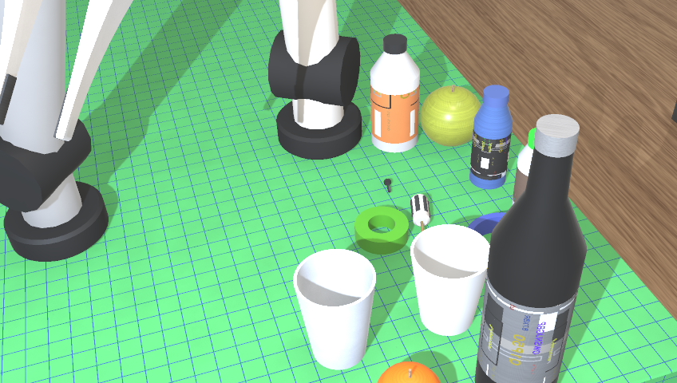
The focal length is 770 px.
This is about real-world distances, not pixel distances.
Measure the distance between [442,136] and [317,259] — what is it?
331mm

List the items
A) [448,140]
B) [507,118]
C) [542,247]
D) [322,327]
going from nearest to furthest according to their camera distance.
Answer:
[542,247] < [322,327] < [507,118] < [448,140]

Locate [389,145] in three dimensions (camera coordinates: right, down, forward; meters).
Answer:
(0.068, -0.061, 1.028)

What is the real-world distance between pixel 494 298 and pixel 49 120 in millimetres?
488

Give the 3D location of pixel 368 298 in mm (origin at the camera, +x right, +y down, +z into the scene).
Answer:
(27, 98, 704)

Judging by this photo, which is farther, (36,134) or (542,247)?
(36,134)

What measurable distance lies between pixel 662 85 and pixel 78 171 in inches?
86.85

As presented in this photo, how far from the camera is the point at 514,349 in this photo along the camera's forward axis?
0.656 metres

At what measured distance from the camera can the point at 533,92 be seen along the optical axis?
2649 millimetres

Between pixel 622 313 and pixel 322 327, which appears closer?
pixel 322 327

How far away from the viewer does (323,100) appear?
38.70 inches

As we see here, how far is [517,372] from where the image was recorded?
672mm

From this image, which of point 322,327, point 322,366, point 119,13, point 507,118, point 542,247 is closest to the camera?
point 119,13

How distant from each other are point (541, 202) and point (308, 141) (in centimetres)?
47.7

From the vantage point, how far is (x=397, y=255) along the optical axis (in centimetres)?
88.3

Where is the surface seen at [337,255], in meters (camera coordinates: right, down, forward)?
(-0.001, 0.062, 0.749)

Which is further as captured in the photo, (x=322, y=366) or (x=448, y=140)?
(x=448, y=140)

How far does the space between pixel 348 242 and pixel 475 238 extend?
0.182m

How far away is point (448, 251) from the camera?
0.796 meters

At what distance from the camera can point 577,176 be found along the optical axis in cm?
229.0

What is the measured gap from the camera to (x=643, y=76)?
2.698m

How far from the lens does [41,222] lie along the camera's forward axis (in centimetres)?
88.8

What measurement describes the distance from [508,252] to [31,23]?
38.1 centimetres
